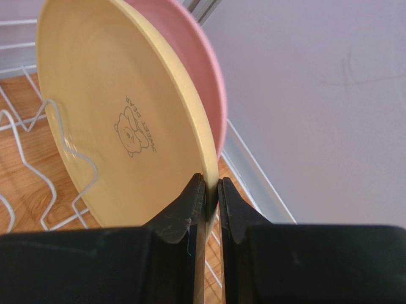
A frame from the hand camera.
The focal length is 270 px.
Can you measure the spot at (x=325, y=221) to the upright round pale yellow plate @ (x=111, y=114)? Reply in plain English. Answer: Straight-line distance, the spot at (x=325, y=221) to the upright round pale yellow plate @ (x=111, y=114): 0.353 m.
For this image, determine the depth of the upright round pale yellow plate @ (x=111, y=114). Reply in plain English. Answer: The upright round pale yellow plate @ (x=111, y=114) appears at a camera distance of 0.184 m.
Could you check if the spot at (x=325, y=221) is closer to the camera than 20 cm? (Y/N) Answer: N
